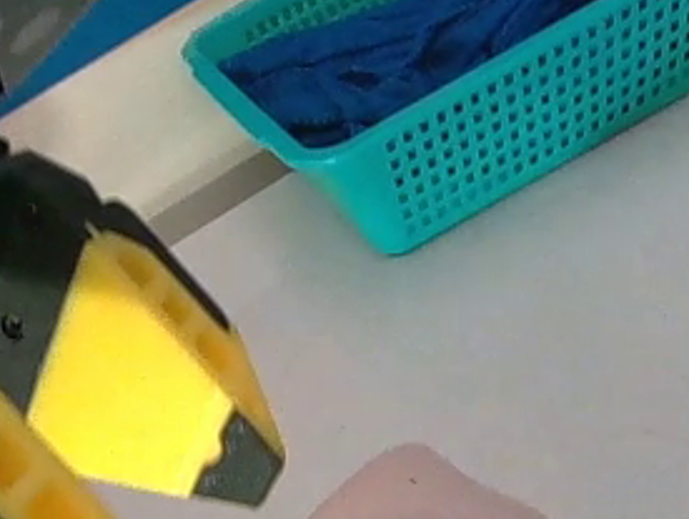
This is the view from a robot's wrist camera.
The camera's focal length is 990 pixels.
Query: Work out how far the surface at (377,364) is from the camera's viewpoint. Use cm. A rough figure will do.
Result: around 55 cm
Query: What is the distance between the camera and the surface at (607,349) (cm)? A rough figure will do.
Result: around 51 cm
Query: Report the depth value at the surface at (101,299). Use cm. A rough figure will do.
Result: around 20 cm
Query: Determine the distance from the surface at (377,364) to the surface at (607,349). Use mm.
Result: around 120 mm
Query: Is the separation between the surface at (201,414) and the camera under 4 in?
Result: no
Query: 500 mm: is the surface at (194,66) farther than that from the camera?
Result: yes
